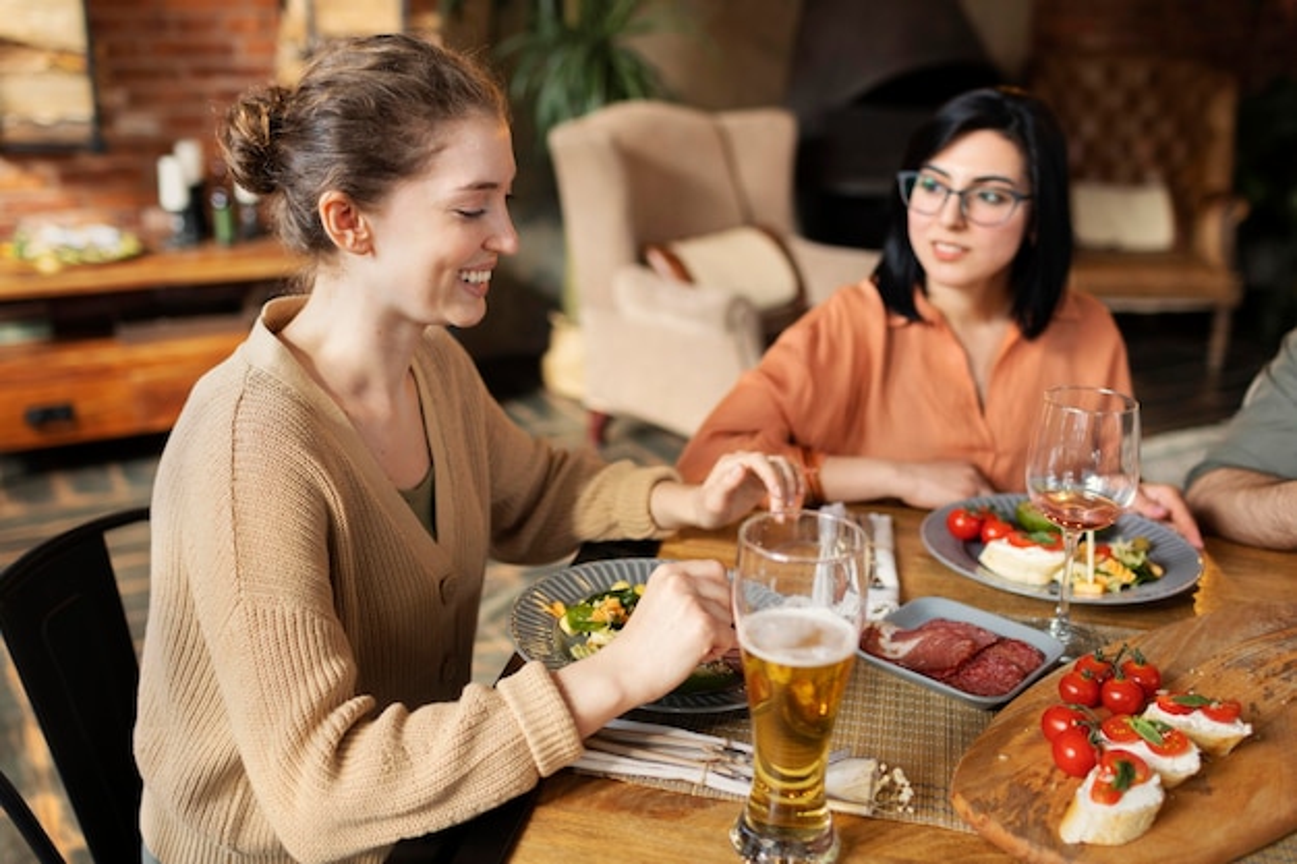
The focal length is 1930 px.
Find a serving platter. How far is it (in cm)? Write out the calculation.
Location: (1123, 529)
Endpoints: (923, 539), (1200, 570)
Span in the image = sqrt((1200 - 923)^2 + (570 - 539)^2) = 279 px
Real span: about 25.5 cm
Distance from the camera = focal length * real span / span in the image = 1930 * 25.5 / 279 = 176.4 cm
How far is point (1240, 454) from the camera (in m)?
1.932
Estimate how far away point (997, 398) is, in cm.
214.5
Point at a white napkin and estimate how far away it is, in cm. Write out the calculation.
Location: (713, 761)
Endpoints: (589, 744), (908, 798)
Span in the image = sqrt((908 - 589)^2 + (798 - 744)^2) = 324 px
Real span: about 23.7 cm
Distance from the camera = focal length * real span / span in the image = 1930 * 23.7 / 324 = 141.2 cm
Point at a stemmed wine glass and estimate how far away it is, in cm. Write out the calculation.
Location: (1082, 479)
Endpoints: (1065, 655), (1090, 388)
Span in the image = sqrt((1090 - 1065)^2 + (655 - 388)^2) = 268 px
Real span: about 22.0 cm
Distance from the camera = focal length * real span / span in the image = 1930 * 22.0 / 268 = 158.4 cm
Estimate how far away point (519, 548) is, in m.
1.889
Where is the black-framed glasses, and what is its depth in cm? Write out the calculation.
Location: (970, 197)
Endpoints: (898, 183), (1026, 199)
Span in the image = sqrt((1026 - 898)^2 + (199 - 183)^2) = 129 px
Real span: about 13.9 cm
Distance from the camera = focal length * real span / span in the image = 1930 * 13.9 / 129 = 208.0 cm
